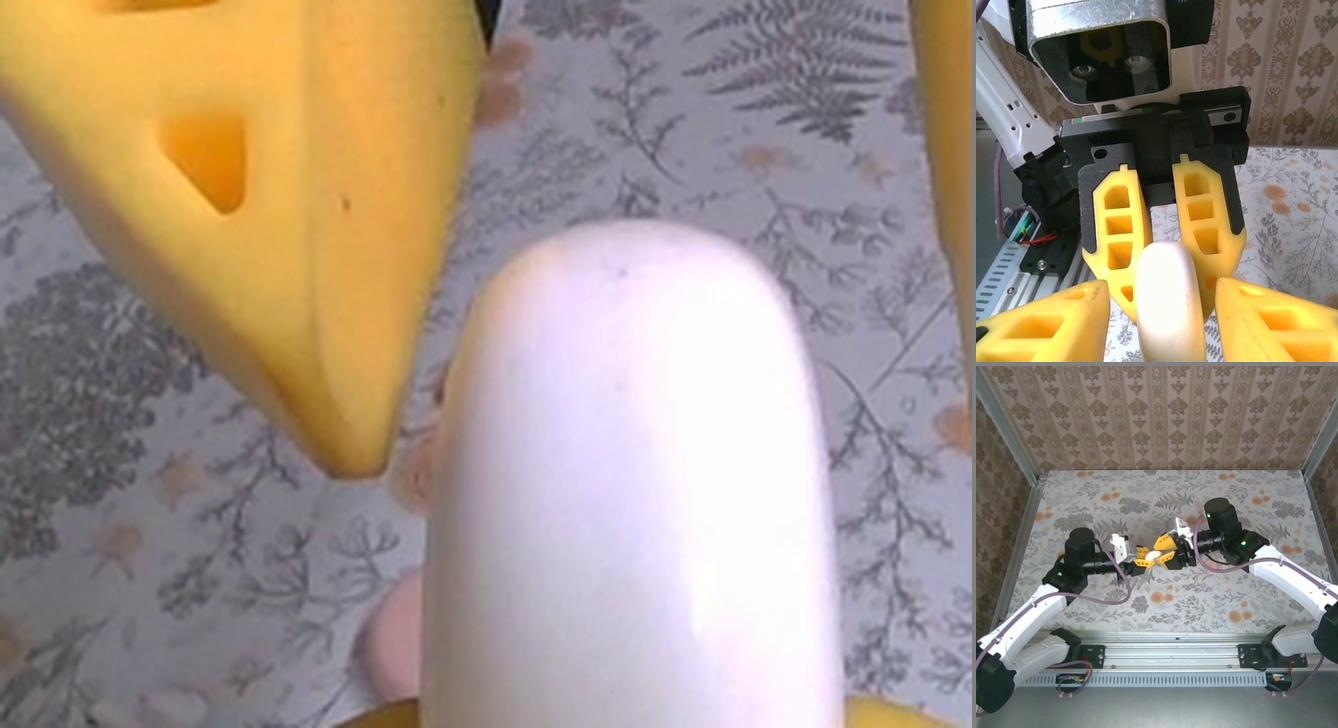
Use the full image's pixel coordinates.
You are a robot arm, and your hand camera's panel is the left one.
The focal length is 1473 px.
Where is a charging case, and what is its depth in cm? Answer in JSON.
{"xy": [627, 662], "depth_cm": 6.2}
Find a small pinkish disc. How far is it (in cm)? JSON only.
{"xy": [389, 647], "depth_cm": 39.2}
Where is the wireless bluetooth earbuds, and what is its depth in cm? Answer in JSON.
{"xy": [152, 718], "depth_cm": 40.2}
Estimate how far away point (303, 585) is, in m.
0.43
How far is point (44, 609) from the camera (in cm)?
43.8
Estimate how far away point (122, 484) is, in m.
0.48
